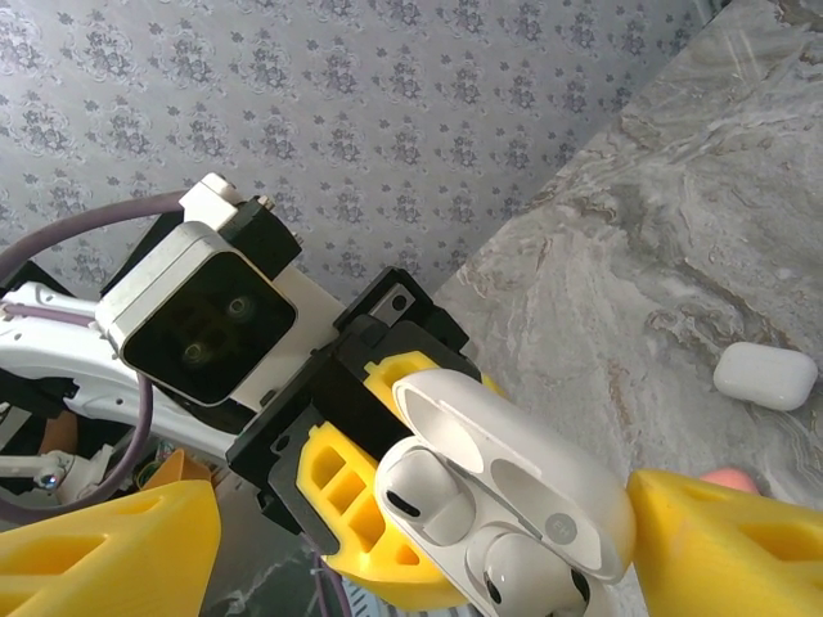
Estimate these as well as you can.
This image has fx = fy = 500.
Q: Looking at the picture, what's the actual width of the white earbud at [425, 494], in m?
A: 0.014 meters
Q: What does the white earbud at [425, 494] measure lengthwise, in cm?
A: 2.1 centimeters
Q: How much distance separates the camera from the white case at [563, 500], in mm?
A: 88 millimeters
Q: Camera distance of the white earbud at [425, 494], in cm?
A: 10.8 centimeters
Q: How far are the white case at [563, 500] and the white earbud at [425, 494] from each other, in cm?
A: 3.2 centimeters
